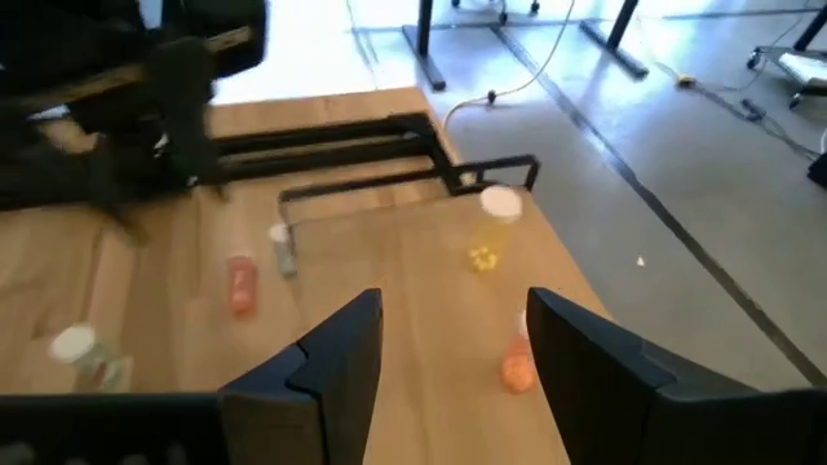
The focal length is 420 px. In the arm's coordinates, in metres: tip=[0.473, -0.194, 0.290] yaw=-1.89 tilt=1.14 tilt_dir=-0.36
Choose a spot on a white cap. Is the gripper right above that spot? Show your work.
White cap: pixel (500, 200)
Where the gripper would land: below the picture
Error right in the picture ≈ 0.045 m
Error up in the picture ≈ 0.132 m
Picture right, in the arm's axes = (cos(yaw), sin(yaw)) = (cos(-1.89), sin(-1.89)) = (-0.314, -0.949)
Picture up, in the arm's axes = (-sin(yaw), cos(yaw)) = (0.949, -0.314)
Move = error right × picture right + error up × picture up = 0.045 × (-0.314, -0.949) + 0.132 × (0.949, -0.314) = (0.111, -0.084) m
New position = tip + move = (0.473, -0.194) + (0.111, -0.084) = (0.584, -0.278) m
Length of the move = √(0.111² + (-0.084)²) = 0.139 m
Lined up (within 0.02 m)? 0.139 ≥ 0.02, so no
